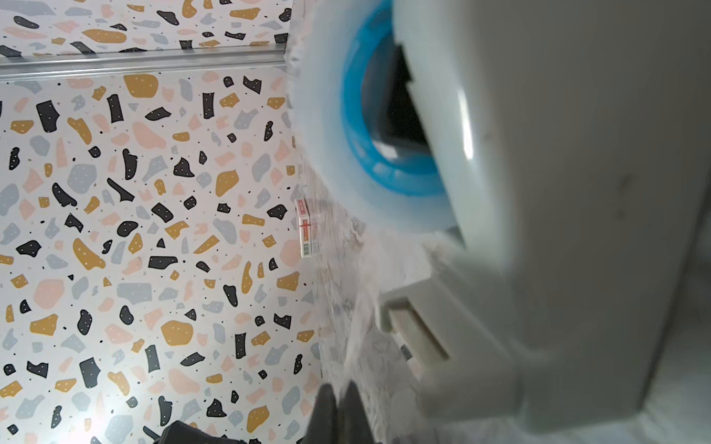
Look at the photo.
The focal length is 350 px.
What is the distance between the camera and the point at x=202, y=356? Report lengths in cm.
78.0 cm
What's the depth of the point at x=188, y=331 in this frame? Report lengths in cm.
76.9 cm
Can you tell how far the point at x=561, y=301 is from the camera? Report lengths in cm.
6.4 cm
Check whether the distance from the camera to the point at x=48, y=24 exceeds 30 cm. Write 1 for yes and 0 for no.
1
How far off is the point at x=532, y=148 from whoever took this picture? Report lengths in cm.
5.2 cm
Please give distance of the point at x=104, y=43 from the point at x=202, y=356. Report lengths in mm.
627 mm
